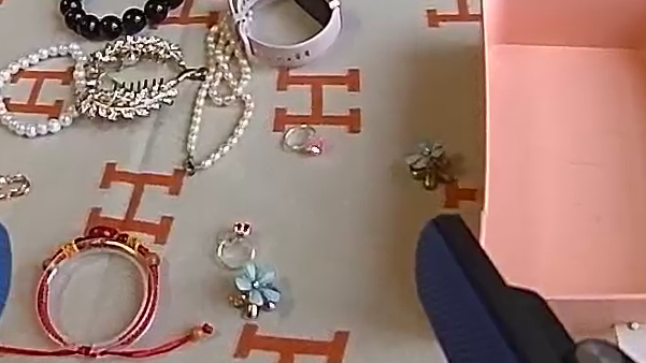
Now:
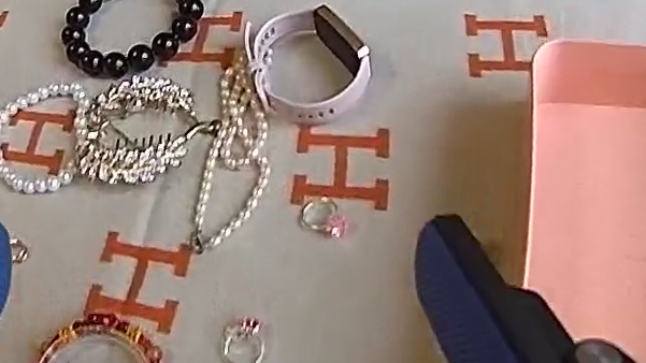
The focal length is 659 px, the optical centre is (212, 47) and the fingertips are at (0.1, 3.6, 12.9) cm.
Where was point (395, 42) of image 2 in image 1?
[361, 1]
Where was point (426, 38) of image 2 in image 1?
out of view
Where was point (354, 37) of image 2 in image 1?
out of view
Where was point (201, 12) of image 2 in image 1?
out of view
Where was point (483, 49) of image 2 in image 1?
[439, 6]
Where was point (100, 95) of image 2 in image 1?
[97, 51]
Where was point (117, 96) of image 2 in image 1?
[113, 51]
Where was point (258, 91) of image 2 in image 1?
[242, 39]
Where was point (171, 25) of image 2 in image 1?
out of view
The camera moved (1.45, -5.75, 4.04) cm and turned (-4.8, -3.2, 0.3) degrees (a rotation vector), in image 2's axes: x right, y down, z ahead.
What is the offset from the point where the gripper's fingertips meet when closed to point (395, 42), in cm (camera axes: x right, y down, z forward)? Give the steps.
Same point in image 1: (361, 1)
Lens distortion: small
With the camera's turn undone = (361, 1) rotated by (4.8, 3.2, -0.3) degrees = (401, -57)
Shift in y = -57 - 42 = -99 px
Pixels from centre = -57 - 47 = -104 px
Depth = (focal length · move down - pixels from centre · move ahead) / shift = (659 · (-5.75) - (-104) · 4.04) / (-99) = (-3789.25 - (-420.16)) / (-99) = -3369.09 / (-99) = 34.0 cm
Right of the camera ≈ 9.7 cm
Down from the camera ≈ -0.3 cm
Offset = (right, down, depth) - fingertips = (9.7, -0.3, 34.0) - (0.1, 3.6, 12.9) = (9.6, -3.9, 21.1) cm
Would closing now pinch that exact spot? no
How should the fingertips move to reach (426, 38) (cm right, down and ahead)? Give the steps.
Same point in image 1: out of view, so can't triangulate
Estimated depth ≈ 34.2 cm
Right of the camera ≈ 11.5 cm
Down from the camera ≈ -0.5 cm
Offset = (right, down, depth) - fingertips = (11.5, -0.5, 34.2) - (0.1, 3.6, 12.9) = (11.4, -4.1, 21.3) cm
Would closing now pinch that exact spot? no
